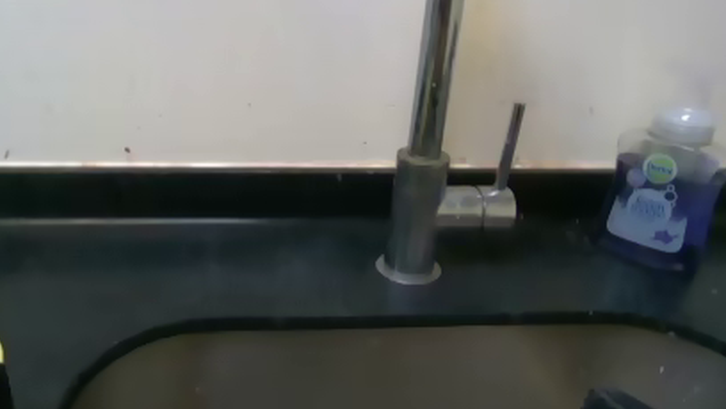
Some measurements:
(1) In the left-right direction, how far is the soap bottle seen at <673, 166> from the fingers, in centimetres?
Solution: right 23.3 centimetres
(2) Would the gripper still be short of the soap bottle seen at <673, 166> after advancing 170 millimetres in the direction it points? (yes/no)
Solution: yes
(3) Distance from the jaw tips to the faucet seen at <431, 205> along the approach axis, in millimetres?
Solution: roughly 236 millimetres
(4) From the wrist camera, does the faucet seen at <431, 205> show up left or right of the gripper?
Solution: right
